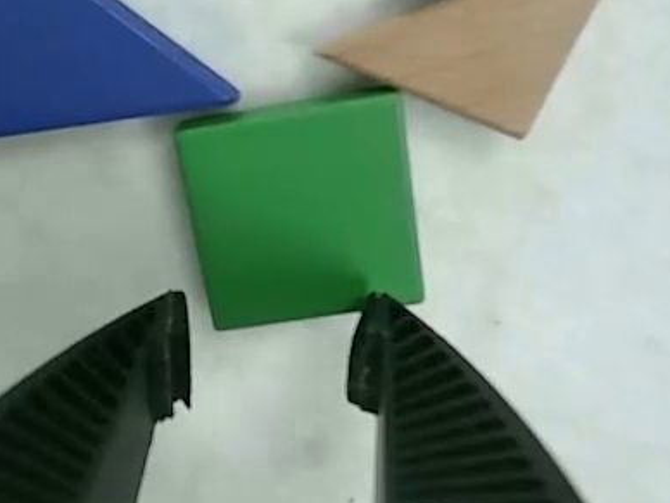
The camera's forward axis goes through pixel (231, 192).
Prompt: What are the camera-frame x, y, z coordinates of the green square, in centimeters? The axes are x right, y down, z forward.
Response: 1.0, 0.3, 12.2

